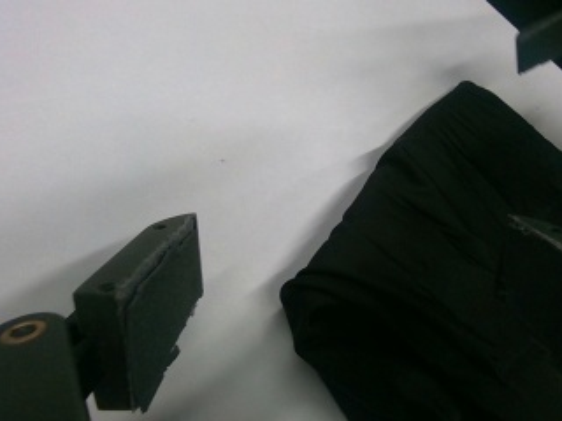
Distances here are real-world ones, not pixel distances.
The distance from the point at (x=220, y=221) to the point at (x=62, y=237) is 1.7 inches.
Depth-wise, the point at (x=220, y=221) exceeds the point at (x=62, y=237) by 0.8 inches.
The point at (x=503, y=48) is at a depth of 12.5 inches.
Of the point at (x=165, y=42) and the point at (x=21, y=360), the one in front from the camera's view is the point at (x=21, y=360).
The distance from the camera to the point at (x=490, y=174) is 7.3 inches.
